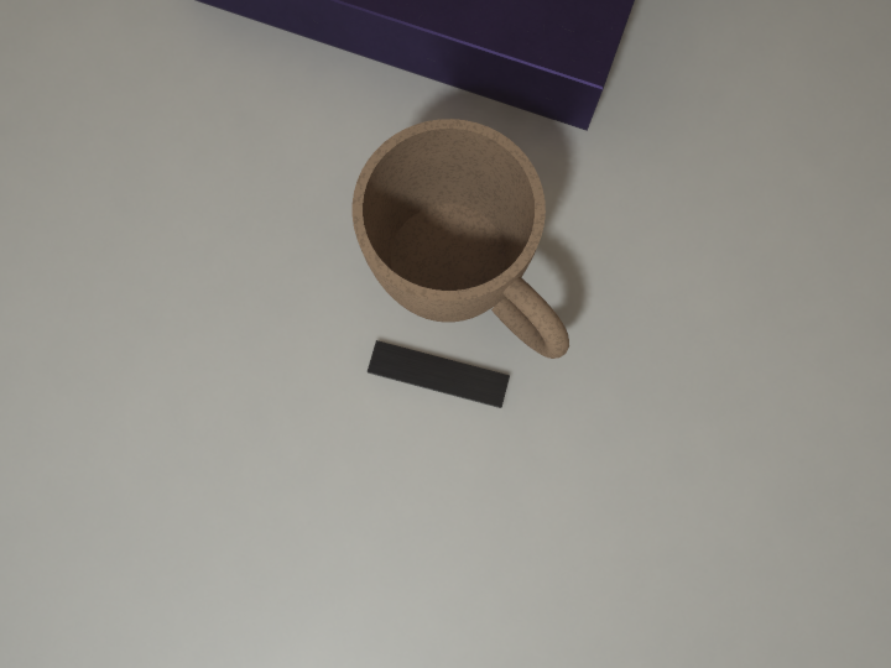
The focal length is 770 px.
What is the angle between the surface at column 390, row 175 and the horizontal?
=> 87 deg.
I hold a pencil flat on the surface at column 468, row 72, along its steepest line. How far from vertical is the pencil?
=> 0 deg.
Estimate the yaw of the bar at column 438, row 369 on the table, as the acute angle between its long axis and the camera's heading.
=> 75 deg.
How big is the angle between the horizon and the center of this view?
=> 78 deg.
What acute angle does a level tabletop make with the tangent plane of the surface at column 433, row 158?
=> 86 deg.
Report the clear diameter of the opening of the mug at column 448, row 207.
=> 6.7 cm.
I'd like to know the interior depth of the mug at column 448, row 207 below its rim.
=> 6.4 cm.
